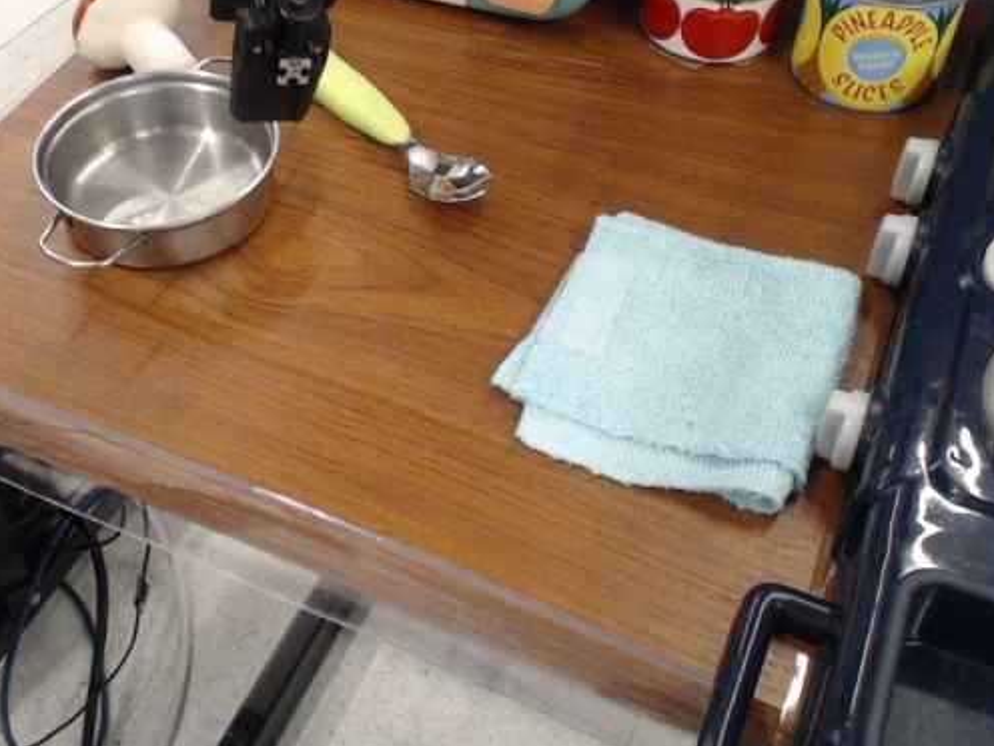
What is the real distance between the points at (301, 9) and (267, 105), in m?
0.057
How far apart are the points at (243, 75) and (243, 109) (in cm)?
1.8
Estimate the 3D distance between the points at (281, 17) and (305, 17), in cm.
1.7
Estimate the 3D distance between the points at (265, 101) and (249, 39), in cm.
3.8
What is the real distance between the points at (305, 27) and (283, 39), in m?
0.013
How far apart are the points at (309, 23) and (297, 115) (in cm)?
6.1
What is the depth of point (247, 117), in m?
0.413
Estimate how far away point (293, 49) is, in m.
0.379
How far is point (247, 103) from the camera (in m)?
0.405
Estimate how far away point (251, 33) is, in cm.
37.9
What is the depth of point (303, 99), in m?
0.417
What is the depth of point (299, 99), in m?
0.420
